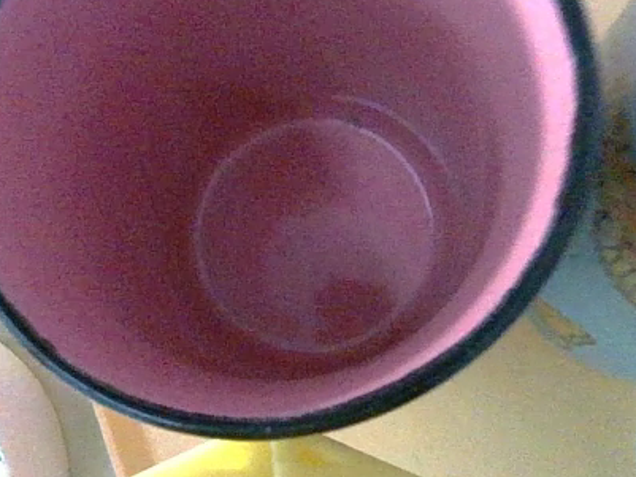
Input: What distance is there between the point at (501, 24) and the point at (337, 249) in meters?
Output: 0.074
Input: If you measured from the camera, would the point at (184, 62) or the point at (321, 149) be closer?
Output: point at (184, 62)
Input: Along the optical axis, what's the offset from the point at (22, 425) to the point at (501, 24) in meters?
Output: -0.084
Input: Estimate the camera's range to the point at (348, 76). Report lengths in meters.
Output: 0.135
